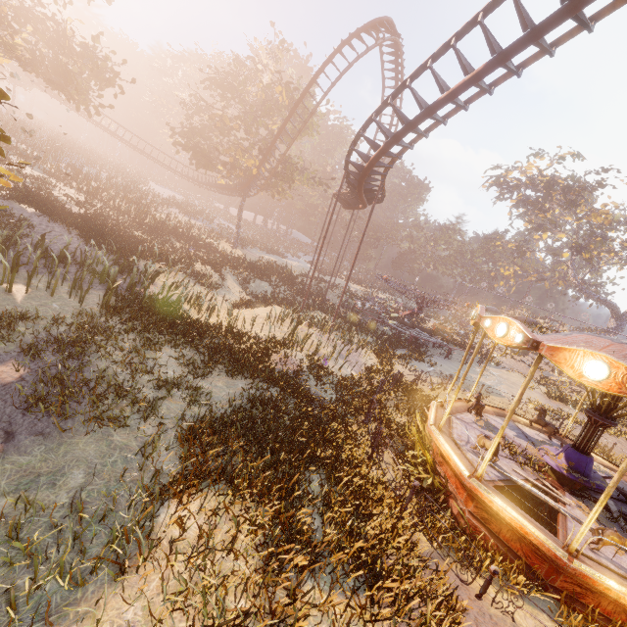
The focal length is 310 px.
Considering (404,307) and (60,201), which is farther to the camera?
(404,307)

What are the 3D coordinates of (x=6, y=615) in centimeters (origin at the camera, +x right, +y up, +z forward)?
(-296, -291, 302)

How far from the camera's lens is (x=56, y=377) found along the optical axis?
6125mm

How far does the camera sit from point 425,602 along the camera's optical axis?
491 cm

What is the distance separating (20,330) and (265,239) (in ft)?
191

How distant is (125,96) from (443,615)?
107260 mm

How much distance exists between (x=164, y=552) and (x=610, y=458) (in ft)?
63.1

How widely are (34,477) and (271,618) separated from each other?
3.69m

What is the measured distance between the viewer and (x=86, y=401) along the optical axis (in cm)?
608

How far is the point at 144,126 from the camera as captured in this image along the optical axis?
253 ft

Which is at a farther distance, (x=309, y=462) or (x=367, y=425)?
(x=367, y=425)

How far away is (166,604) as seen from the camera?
3492 mm

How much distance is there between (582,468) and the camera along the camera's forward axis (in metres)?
8.54

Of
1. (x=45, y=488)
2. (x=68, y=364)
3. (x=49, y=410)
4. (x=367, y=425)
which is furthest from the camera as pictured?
(x=367, y=425)

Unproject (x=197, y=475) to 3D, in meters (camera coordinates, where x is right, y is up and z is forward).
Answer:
(-1.95, -2.72, 5.26)

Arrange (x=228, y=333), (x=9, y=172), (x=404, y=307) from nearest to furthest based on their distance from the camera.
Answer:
(x=9, y=172) → (x=228, y=333) → (x=404, y=307)

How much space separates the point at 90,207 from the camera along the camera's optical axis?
22.2 metres

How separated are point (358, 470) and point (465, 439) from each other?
372 cm

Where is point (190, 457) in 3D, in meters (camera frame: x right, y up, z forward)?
(-2.28, -2.67, 5.82)

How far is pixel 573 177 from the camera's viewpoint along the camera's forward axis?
37094 millimetres

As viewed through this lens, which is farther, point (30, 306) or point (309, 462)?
point (30, 306)

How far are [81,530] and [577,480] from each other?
10.9 metres

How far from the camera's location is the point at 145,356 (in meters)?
8.36
